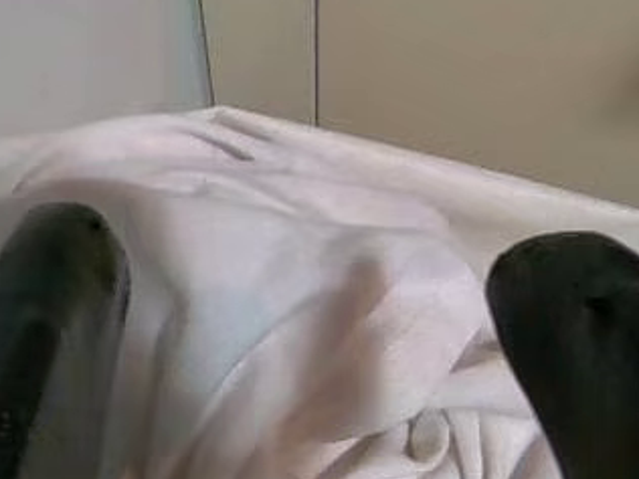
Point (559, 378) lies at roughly 0.092 metres from the camera.
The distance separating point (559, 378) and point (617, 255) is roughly 0.015 metres.
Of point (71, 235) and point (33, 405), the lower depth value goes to point (33, 405).
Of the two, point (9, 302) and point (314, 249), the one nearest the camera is point (9, 302).
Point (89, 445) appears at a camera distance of 0.079 metres.
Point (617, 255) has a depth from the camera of 0.093 metres.
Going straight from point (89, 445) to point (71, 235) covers 0.025 metres.
